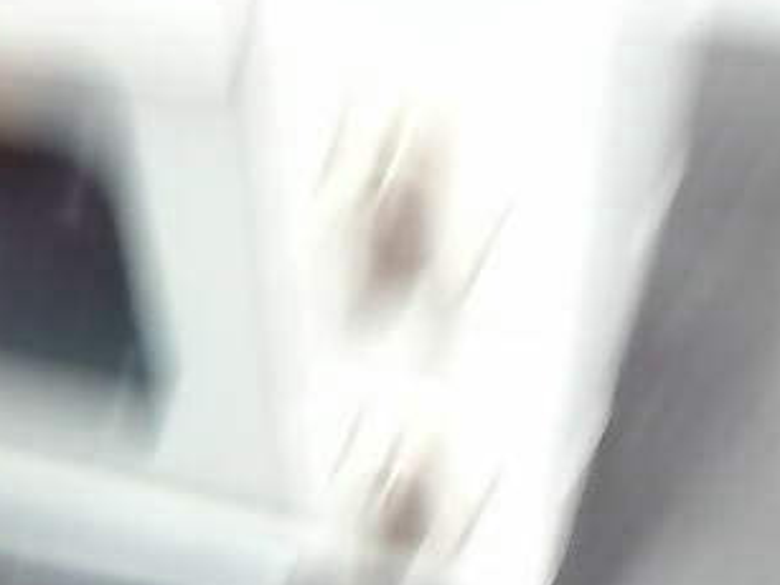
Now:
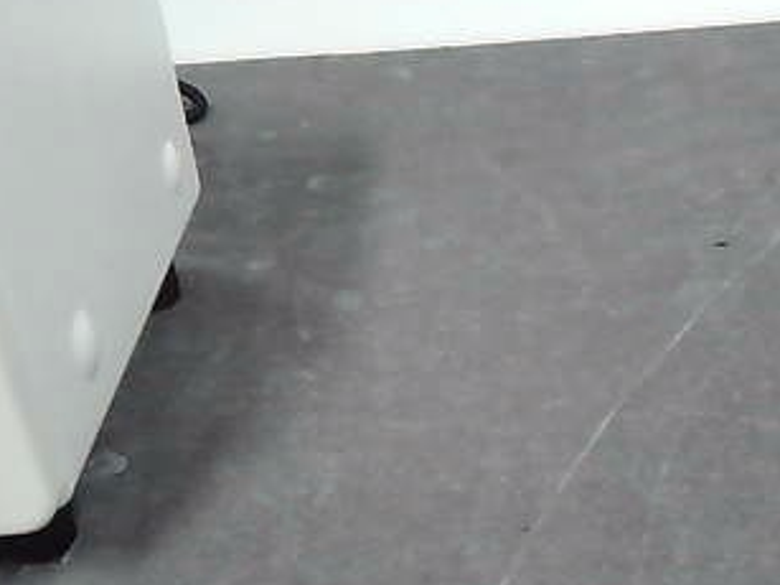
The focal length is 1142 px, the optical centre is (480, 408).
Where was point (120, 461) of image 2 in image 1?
hidden
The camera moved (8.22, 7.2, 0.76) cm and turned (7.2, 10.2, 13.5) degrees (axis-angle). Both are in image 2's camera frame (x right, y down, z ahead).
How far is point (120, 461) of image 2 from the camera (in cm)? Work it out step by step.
Same point in image 1: hidden, so can't triangulate
Depth by eye ≈ 35.8 cm
